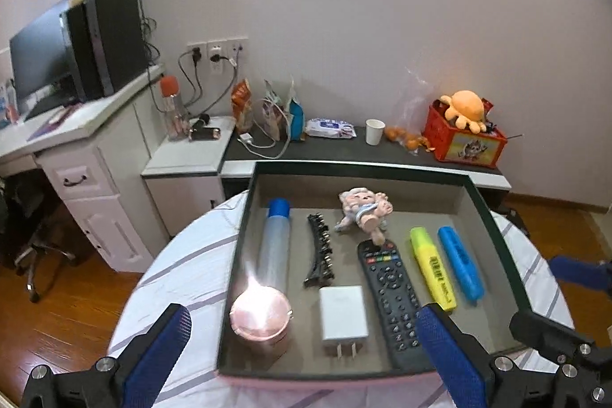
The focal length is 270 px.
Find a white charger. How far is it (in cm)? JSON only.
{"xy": [343, 319], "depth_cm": 22.0}
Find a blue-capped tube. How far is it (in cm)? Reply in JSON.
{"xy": [275, 245], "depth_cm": 27.1}
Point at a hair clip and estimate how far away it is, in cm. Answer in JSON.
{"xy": [320, 254], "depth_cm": 27.7}
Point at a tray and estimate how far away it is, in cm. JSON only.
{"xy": [441, 212], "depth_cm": 33.9}
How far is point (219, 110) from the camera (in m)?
1.05
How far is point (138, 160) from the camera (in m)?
0.82
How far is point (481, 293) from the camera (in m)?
0.24
